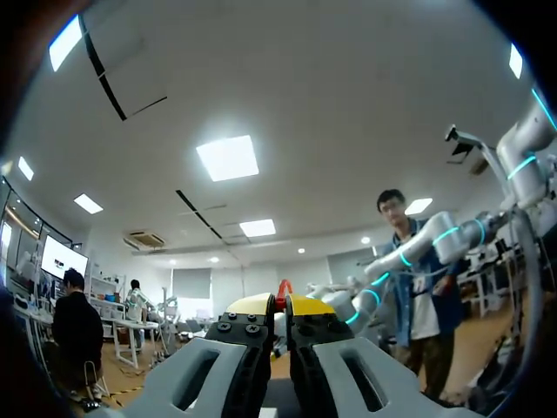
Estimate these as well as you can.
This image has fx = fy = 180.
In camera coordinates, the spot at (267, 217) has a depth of 10.5 feet.
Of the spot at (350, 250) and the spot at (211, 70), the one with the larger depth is the spot at (350, 250).
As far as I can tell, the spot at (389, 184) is 8.9 feet from the camera.
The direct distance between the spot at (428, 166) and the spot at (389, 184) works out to 2.7 feet.
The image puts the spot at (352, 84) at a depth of 4.1 feet.
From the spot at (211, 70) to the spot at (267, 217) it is 8.2 feet.
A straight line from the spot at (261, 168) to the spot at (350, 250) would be 14.5 feet long.
